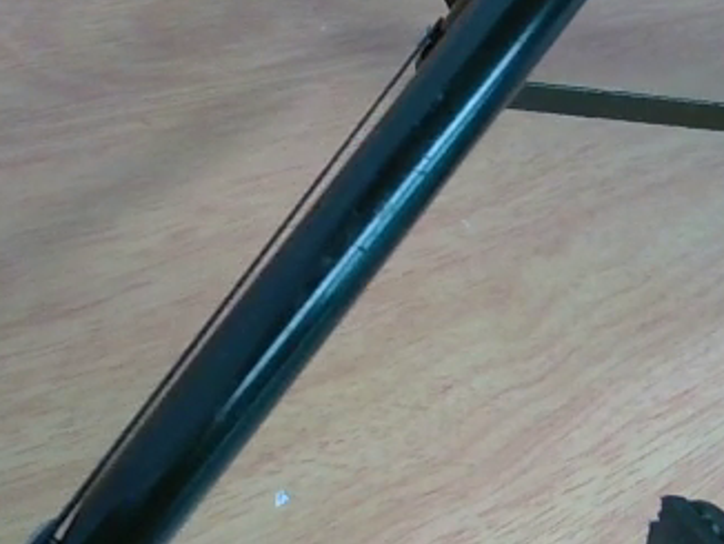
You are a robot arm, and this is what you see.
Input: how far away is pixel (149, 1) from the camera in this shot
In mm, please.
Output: Approximately 252 mm
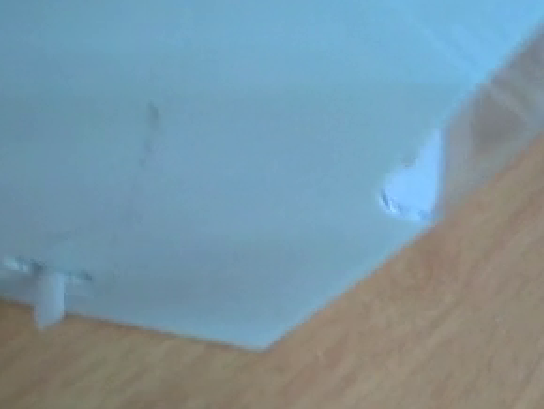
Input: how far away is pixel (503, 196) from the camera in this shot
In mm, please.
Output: Approximately 237 mm
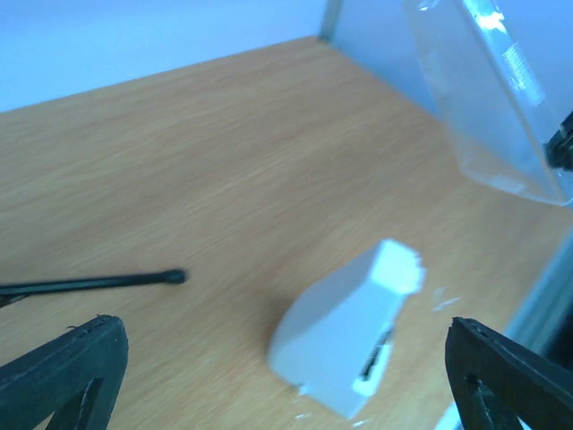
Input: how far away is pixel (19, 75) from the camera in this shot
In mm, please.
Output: Approximately 513 mm
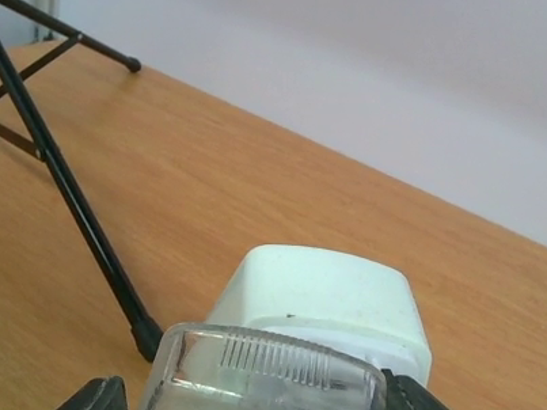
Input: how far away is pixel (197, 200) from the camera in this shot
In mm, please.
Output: Approximately 495 mm
